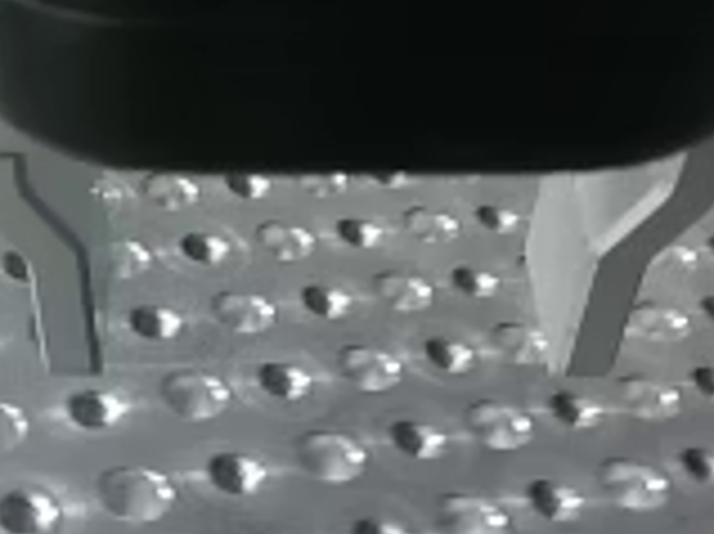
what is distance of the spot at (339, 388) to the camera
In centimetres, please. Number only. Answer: 19.2
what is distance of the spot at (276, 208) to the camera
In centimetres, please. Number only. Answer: 21.9
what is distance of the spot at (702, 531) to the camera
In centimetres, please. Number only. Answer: 19.3
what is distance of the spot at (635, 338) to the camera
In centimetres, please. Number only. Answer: 22.2
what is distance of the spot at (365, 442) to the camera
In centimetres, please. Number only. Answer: 18.5
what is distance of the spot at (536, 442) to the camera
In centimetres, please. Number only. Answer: 19.6
